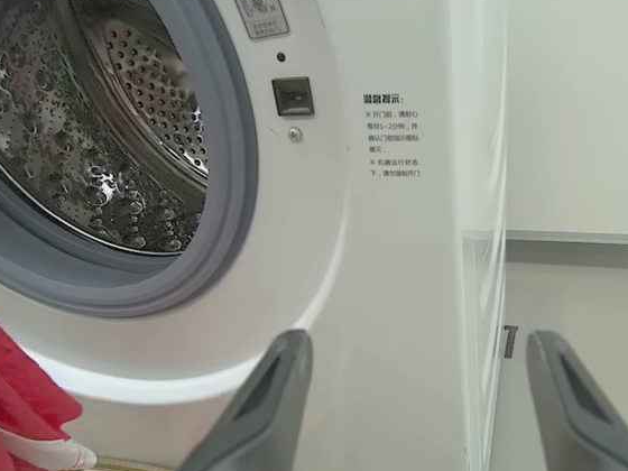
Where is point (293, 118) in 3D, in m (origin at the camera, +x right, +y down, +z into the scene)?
(-0.011, -0.065, 0.324)

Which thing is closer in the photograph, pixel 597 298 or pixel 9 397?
pixel 9 397

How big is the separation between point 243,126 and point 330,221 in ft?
0.241

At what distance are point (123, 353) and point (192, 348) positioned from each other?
7.0cm

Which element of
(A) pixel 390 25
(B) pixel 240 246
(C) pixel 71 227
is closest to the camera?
(A) pixel 390 25

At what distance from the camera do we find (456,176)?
0.292 meters

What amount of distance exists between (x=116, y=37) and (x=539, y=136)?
0.602 meters

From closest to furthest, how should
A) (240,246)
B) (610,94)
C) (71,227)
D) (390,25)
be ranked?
(390,25) < (240,246) < (71,227) < (610,94)

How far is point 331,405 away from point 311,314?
3.14 inches

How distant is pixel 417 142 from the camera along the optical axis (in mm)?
286

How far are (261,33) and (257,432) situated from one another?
262mm

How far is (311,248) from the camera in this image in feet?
1.183

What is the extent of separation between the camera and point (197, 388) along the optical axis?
1.481ft

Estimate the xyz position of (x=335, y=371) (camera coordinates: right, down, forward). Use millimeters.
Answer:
(15, 95, 383)

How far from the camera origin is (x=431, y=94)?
27.3 cm

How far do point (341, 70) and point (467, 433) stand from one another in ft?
0.850

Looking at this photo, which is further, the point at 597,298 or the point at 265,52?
the point at 597,298

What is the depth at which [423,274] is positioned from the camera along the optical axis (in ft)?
1.058

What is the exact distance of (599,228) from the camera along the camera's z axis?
2.884 feet

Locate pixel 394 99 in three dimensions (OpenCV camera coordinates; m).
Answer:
(0.040, -0.067, 0.280)

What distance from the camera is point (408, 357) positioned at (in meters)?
0.357

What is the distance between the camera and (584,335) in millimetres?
764
